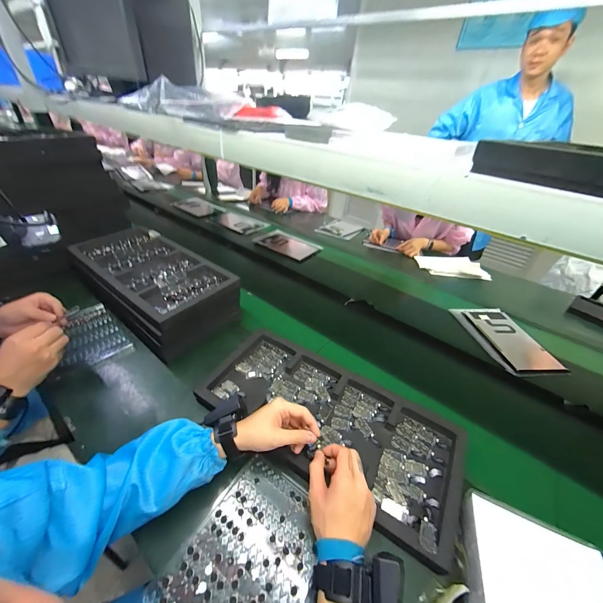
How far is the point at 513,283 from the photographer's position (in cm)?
116.0

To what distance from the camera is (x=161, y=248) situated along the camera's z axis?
82.3 cm

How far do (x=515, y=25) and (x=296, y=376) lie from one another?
8.984 feet

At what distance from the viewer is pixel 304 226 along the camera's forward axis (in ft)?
5.136

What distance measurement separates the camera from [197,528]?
39.7cm

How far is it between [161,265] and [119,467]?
51.3 cm

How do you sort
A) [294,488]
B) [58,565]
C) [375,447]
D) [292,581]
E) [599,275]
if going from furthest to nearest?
1. [599,275]
2. [375,447]
3. [294,488]
4. [292,581]
5. [58,565]

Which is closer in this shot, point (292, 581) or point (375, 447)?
point (292, 581)

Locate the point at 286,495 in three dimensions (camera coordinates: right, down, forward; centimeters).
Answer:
(-2.5, 31.3, 43.6)

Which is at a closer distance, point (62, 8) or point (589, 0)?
point (589, 0)

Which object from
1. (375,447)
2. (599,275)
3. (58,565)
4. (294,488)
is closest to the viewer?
(58,565)

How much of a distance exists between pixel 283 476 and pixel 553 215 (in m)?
0.509

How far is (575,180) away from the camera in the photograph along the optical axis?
0.245 metres

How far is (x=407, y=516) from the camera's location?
16.11 inches

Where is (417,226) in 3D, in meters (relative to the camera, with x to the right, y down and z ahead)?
(0.552, -0.360, 1.289)

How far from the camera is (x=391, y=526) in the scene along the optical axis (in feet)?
1.288

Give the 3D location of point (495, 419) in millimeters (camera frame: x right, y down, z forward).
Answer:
(424, 257, 590)

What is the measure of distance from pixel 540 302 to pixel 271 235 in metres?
1.126

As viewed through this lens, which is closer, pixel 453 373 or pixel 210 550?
pixel 210 550

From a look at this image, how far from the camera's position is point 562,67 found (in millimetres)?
1757

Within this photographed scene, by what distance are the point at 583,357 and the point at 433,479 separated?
678 mm

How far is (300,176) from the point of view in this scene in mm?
425

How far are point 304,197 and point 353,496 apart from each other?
159.5 centimetres
